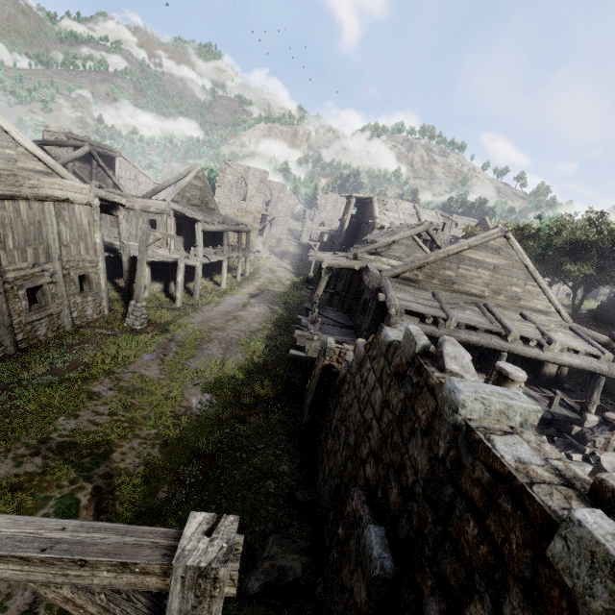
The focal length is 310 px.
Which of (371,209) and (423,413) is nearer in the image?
(423,413)

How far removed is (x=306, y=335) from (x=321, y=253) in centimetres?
870

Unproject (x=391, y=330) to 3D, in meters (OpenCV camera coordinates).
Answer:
(1.45, 0.39, 5.31)

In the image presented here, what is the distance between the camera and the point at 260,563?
19.3 ft

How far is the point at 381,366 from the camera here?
5.12 meters

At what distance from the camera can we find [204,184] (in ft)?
80.6

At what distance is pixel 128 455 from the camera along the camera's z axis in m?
7.54

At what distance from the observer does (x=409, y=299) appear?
12086mm

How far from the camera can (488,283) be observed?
13.3 m

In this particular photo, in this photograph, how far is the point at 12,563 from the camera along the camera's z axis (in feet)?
4.91

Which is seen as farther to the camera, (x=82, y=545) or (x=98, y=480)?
(x=98, y=480)

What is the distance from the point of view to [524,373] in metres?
6.30

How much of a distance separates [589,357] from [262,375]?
12.8 metres

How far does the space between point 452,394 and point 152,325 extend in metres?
15.5

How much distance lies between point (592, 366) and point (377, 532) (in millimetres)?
12935

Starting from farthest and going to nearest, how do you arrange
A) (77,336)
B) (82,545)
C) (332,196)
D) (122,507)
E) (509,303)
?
(332,196), (509,303), (77,336), (122,507), (82,545)

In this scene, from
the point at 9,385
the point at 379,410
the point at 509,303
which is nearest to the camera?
the point at 379,410

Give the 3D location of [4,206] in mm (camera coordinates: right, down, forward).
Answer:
(-9621, -3217, 9758)

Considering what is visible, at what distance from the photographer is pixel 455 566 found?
2512mm

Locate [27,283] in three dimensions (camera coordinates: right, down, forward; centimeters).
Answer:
(-983, -83, 1079)

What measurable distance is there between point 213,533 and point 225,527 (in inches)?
2.8

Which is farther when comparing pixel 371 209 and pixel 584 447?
pixel 371 209

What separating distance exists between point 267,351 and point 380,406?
1097cm
